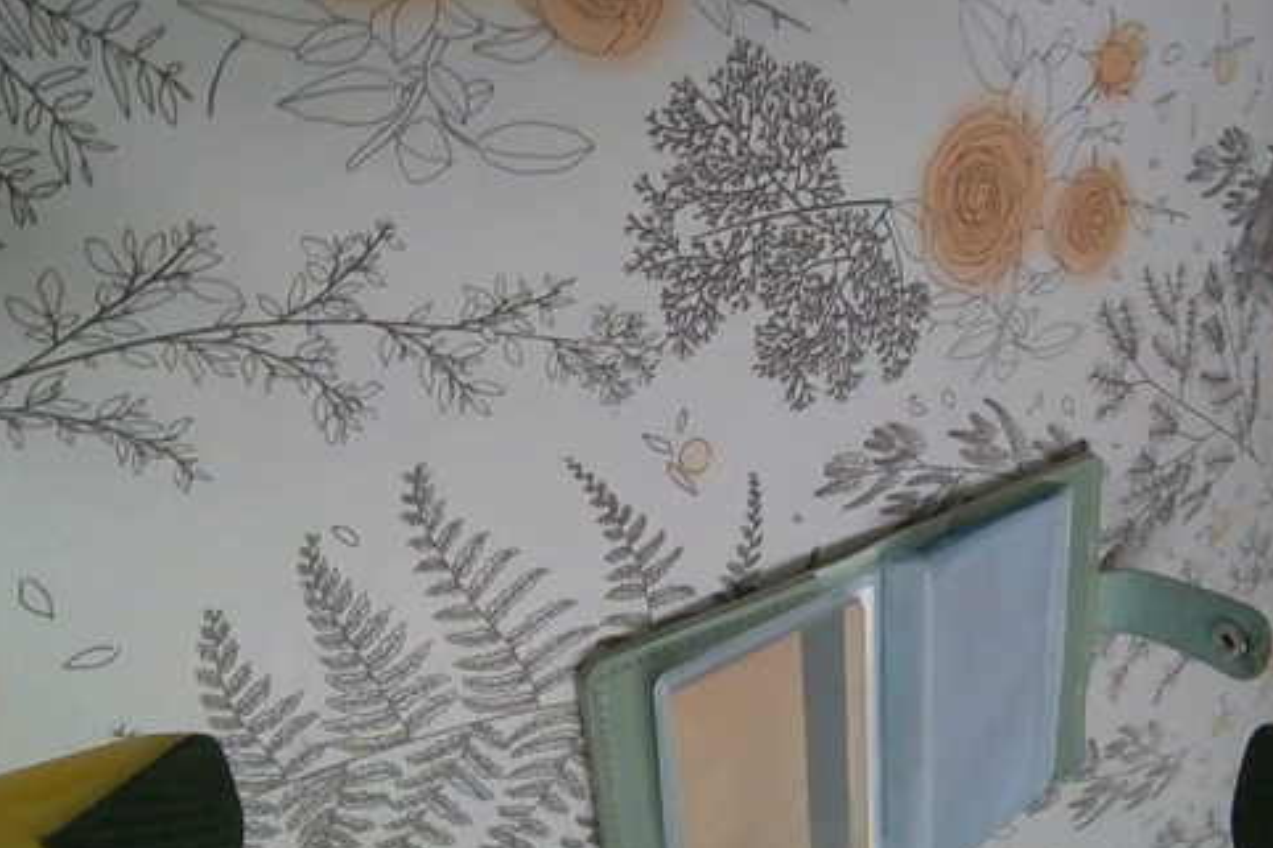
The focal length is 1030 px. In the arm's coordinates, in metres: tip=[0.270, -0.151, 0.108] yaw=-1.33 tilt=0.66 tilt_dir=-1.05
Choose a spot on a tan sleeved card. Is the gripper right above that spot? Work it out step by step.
Tan sleeved card: at (748, 783)
Where the gripper would land: (381, 486)
Offset right in the picture ≈ 0.070 m
Offset up in the picture ≈ -0.084 m
Picture right, in the arm's axes = (cos(yaw), sin(yaw)) = (cos(-1.33), sin(-1.33)) = (0.238, -0.971)
Picture up, in the arm's axes = (-sin(yaw), cos(yaw)) = (0.971, 0.238)
Move = offset right × picture right + offset up × picture up = 0.070 × (0.238, -0.971) + (-0.084) × (0.971, 0.238) = (-0.065, -0.088) m
Goal = tip + move = (0.270, -0.151) + (-0.065, -0.088) = (0.205, -0.239) m
Length of the move = √((-0.065)² + (-0.088)²) = 0.109 m
Lined up (within 0.02 m)? 0.109 ≥ 0.02, so no
